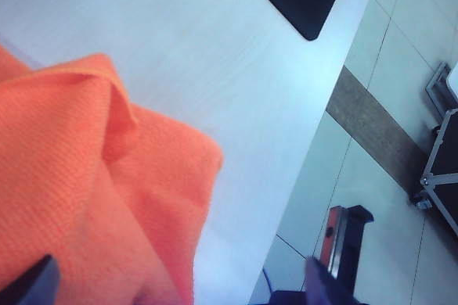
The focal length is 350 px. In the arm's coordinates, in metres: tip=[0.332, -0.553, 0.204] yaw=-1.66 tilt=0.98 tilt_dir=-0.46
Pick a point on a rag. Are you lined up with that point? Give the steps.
Rag: pixel (59, 164)
Spot straight below the gripper: (73, 257)
Error right in the image ≈ -0.030 m
Error up in the image ≈ 0.030 m
Image right, in the arm's axes = (cos(yaw), sin(yaw)) = (cos(-1.66), sin(-1.66)) = (-0.089, -0.996)
Image up, in the arm's axes = (-sin(yaw), cos(yaw)) = (0.996, -0.089)
Move = error right * image right + error up * image up = -0.030 * (-0.089, -0.996) + 0.030 * (0.996, -0.089) = (0.033, 0.027) m
Goal = tip + move = (0.332, -0.553) + (0.033, 0.027) = (0.365, -0.526) m
Length of the move = sqrt(0.033^2 + 0.027^2) = 0.043 m
Lined up (within 0.02 m)? 0.043 >= 0.02, so no
